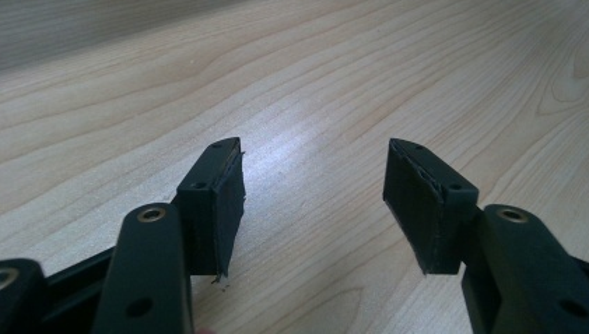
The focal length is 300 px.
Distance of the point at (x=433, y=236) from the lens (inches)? 3.1 inches
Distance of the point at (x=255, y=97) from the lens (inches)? 5.9 inches
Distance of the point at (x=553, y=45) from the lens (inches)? 9.7 inches
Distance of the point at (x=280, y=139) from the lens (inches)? 5.7 inches
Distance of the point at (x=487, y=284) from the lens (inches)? 2.6 inches
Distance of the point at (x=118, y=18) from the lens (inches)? 5.8 inches
